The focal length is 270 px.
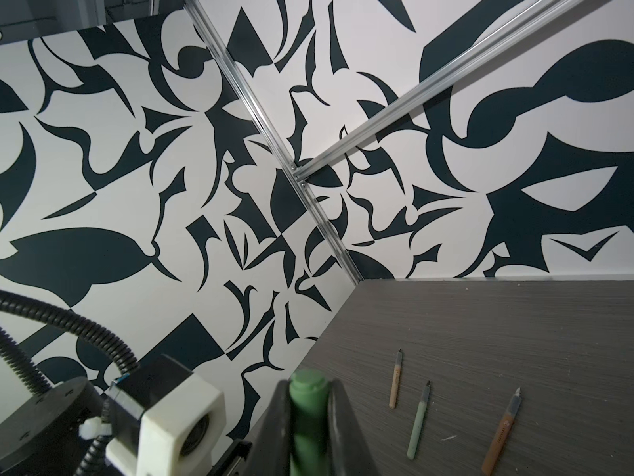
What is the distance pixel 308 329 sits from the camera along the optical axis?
85.2 centimetres

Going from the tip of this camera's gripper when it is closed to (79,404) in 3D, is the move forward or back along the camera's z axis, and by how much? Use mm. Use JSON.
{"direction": "forward", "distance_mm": 70}

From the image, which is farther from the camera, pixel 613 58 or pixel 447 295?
pixel 447 295

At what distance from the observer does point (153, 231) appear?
63.6 cm

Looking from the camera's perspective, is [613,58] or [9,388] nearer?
[613,58]

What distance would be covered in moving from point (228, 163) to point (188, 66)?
26.6 cm

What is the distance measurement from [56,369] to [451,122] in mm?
894

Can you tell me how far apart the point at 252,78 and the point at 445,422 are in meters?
0.879

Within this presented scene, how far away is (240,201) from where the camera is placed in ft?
2.533

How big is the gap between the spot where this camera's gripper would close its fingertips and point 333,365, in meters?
0.615

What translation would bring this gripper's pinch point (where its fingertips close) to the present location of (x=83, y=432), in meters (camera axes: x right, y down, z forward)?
(-0.118, 0.044, 0.040)

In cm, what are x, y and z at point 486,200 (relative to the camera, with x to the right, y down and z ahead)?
(34.4, -7.1, 55.3)

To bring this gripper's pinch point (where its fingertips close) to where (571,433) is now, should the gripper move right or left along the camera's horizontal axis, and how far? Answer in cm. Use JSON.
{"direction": "right", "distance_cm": 31.2}

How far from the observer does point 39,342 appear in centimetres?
49.9

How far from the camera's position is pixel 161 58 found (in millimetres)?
696

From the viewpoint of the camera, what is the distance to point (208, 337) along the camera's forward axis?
2.232 feet

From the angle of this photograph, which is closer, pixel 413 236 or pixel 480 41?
pixel 480 41

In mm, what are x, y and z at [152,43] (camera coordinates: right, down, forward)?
(-431, -476, 687)

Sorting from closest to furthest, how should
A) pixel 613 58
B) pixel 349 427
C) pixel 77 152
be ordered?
1. pixel 349 427
2. pixel 613 58
3. pixel 77 152

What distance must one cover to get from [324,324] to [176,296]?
463 millimetres

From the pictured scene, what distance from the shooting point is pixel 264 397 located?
2.451 ft

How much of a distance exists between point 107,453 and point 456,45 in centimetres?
60.3

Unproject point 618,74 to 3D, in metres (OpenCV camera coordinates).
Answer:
(0.393, -0.199, 0.364)

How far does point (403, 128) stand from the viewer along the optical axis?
58.0 cm

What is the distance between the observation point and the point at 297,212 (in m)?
0.881

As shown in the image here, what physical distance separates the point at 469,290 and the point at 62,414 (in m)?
0.671

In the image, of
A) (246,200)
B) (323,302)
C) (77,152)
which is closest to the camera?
(77,152)
